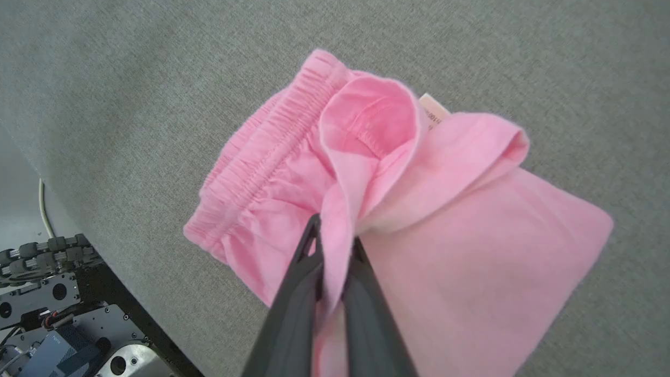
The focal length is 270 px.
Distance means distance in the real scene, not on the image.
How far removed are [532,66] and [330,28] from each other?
13.1 centimetres

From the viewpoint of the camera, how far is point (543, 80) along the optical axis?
16.7 centimetres

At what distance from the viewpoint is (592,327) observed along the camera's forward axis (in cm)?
15.0

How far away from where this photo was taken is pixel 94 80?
18.4 cm

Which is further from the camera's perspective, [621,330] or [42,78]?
[42,78]

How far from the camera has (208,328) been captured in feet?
0.57

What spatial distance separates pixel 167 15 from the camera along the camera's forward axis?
0.18 m

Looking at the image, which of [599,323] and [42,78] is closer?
[599,323]

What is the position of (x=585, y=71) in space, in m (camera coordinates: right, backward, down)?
(0.164, -0.170, -0.077)

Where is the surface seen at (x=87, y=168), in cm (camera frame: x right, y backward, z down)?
(-18.2, -18.7, -1.4)

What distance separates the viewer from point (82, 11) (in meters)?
0.19

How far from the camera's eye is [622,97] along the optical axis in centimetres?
16.8

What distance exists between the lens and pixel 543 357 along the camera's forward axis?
0.15 meters

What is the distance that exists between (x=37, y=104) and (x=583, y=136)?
0.39m

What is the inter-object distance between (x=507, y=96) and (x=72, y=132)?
1.001ft
